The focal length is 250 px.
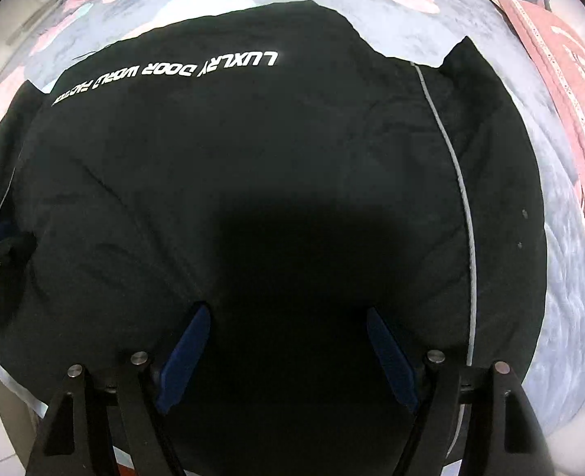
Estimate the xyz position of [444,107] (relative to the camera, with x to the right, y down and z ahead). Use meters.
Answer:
(0.102, -0.088, 0.130)

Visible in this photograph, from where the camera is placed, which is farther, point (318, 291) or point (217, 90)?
point (217, 90)

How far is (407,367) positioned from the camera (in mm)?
69

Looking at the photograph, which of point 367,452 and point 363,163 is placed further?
point 363,163

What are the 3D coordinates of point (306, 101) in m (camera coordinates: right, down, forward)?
(0.008, -0.079, 0.132)

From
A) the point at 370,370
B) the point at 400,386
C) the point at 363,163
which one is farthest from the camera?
the point at 363,163

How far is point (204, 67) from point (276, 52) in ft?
0.168

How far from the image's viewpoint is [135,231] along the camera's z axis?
0.120 m

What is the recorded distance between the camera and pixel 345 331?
0.352 ft

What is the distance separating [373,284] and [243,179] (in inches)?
3.17

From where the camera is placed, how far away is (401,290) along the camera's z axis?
0.359 ft

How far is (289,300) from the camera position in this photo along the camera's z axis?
111 millimetres

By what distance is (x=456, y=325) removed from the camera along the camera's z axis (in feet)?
0.335

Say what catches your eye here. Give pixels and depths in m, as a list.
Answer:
- grey piping (463, 189): 0.117 m

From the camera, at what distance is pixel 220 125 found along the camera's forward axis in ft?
0.423

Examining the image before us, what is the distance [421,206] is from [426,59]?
0.252 metres

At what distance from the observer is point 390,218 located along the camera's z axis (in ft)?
0.382

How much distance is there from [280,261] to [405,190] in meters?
0.073
